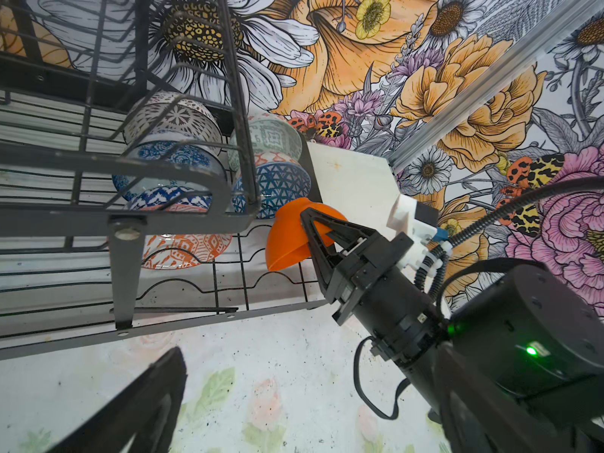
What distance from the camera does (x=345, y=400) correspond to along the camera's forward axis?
1.206ft

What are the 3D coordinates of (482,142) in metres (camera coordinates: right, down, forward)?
(0.422, -0.185, 0.572)

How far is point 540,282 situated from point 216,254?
0.305 metres

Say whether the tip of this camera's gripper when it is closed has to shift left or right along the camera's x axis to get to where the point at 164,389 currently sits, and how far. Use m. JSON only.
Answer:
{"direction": "left", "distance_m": 0.045}

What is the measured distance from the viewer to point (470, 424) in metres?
0.081

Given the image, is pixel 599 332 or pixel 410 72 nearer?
pixel 599 332

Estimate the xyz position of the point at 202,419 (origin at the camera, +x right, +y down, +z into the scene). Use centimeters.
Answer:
(-10.6, 19.4, 28.4)

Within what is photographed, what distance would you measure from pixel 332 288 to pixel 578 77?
1.982ft

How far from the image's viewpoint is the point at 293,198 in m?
0.343

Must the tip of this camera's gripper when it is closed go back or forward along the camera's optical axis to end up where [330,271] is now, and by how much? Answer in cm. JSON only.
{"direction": "forward", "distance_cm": 12.7}

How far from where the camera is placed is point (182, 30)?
348 mm

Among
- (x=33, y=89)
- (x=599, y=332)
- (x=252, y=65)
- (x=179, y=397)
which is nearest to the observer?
(x=179, y=397)

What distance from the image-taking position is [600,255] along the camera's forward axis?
42.2 cm

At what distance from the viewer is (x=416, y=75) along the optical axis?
50.5cm

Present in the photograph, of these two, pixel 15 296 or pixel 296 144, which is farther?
pixel 296 144

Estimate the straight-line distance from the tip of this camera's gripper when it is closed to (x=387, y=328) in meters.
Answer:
0.131

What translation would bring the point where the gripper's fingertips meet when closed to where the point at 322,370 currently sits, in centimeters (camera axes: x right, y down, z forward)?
(2.7, 14.5, 27.4)

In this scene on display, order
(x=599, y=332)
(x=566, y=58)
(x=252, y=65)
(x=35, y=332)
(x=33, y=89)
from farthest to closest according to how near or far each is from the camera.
(x=566, y=58), (x=252, y=65), (x=33, y=89), (x=35, y=332), (x=599, y=332)

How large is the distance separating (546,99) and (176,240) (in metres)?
0.702

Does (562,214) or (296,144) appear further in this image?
(562,214)

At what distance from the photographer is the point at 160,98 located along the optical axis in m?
0.290

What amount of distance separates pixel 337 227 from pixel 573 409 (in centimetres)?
18.9

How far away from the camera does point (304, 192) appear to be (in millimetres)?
359

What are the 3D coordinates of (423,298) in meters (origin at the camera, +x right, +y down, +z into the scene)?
(0.102, 0.056, 0.211)

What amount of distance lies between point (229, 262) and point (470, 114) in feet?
2.081

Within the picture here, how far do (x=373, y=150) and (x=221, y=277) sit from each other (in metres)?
0.550

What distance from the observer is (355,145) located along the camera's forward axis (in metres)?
0.665
